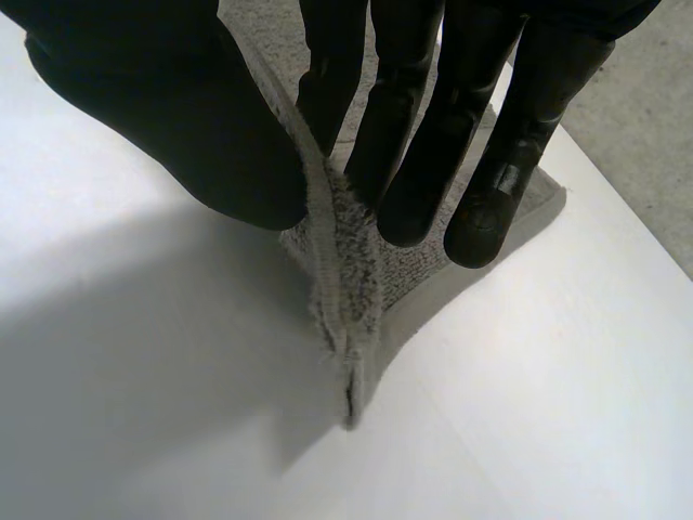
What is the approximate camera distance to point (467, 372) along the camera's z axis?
0.322 meters

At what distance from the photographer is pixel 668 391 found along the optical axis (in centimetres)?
43.0

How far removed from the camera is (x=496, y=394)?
0.325 m

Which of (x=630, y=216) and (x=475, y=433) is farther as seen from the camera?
(x=630, y=216)

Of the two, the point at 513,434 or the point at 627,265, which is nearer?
the point at 513,434

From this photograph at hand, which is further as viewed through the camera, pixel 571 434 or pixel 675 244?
pixel 675 244

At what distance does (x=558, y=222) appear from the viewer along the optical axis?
0.476m

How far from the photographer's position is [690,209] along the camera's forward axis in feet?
1.801

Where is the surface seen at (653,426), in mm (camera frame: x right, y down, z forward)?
(291, 159, 395)

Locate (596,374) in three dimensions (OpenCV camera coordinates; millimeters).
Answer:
(233, 108, 389)

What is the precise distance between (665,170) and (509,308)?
0.362m

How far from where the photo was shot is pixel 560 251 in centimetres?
45.4

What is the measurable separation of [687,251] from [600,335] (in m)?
0.266

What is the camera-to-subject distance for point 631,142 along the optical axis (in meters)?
0.565

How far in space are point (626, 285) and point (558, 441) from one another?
0.245 metres

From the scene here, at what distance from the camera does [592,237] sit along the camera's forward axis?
0.497m

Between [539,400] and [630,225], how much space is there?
347 millimetres

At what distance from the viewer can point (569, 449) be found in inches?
13.17

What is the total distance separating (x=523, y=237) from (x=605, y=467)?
0.704ft

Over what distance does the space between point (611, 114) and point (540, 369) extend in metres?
0.406

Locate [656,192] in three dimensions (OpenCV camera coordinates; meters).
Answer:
(0.420, -0.086, 0.565)
